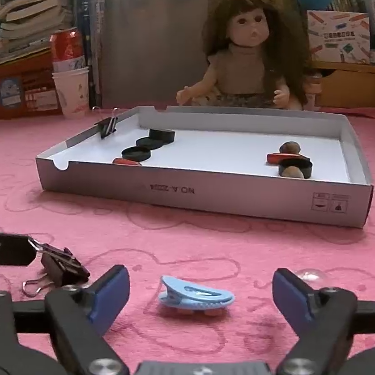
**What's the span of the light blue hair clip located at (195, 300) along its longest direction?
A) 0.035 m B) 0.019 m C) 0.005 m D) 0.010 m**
A)

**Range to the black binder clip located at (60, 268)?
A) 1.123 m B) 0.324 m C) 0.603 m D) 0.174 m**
D)

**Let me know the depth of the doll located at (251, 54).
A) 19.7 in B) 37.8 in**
A)

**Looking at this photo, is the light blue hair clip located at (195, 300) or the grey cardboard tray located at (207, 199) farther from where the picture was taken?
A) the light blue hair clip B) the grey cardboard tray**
B)

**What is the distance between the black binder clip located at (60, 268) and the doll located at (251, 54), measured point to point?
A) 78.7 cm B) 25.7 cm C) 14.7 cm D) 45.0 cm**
D)

